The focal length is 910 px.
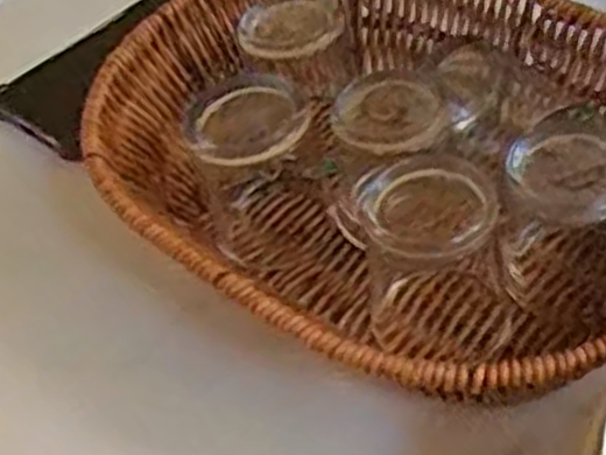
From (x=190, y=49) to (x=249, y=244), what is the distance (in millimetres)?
108

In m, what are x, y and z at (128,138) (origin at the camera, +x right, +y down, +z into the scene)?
(-0.074, -0.039, 0.404)

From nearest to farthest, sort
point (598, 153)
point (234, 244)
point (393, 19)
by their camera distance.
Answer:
point (598, 153) → point (234, 244) → point (393, 19)

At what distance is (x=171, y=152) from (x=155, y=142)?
10 mm

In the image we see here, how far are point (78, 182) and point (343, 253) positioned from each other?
0.492ft

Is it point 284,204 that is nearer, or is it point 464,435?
point 464,435

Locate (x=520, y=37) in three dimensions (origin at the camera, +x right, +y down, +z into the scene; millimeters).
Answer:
(101, -88, 411)

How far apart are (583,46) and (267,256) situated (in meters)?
0.168

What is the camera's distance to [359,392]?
0.352m

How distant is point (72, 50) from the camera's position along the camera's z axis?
532mm

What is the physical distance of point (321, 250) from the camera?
15.48 inches

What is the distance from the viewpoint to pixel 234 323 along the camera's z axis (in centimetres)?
38.6

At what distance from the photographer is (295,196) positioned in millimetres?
409

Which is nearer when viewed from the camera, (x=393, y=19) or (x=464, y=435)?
(x=464, y=435)

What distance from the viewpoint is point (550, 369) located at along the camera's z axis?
26.7 cm

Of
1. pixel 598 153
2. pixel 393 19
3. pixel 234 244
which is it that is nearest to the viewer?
pixel 598 153

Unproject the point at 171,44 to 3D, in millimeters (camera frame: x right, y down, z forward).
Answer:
(-61, -87, 438)

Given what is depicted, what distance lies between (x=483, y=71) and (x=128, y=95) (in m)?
0.162

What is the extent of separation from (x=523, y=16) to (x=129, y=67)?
0.594 feet

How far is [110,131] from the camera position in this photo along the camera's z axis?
39.2cm

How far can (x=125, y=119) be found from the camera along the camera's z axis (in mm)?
407

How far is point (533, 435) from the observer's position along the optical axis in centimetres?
32.2
